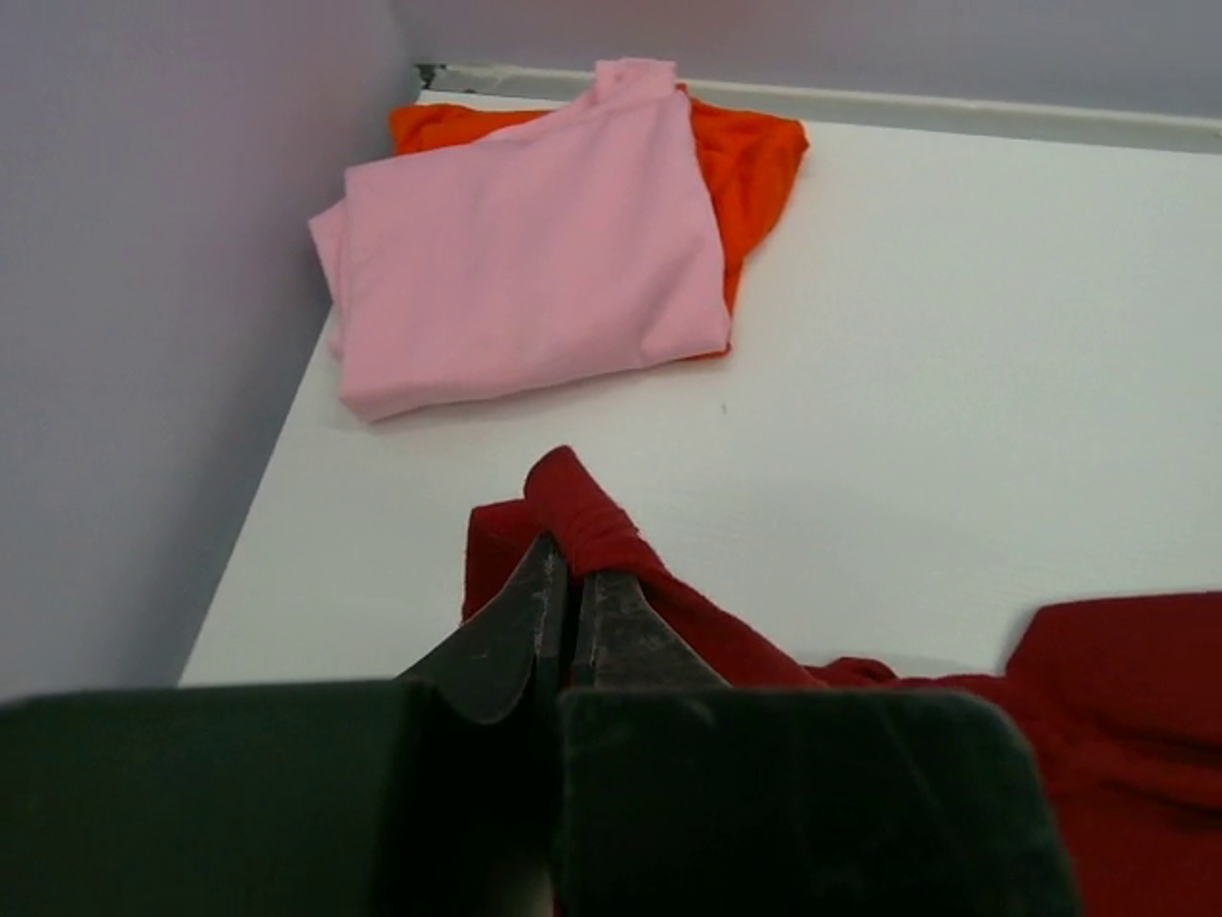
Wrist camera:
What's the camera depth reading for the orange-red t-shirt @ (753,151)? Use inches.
I'd say 19.6 inches.
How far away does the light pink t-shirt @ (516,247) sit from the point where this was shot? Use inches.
Close to 17.6 inches.
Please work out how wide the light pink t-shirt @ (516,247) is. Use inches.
I'd put it at 9.7 inches.
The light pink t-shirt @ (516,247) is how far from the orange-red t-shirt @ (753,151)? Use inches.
It's about 7.0 inches.
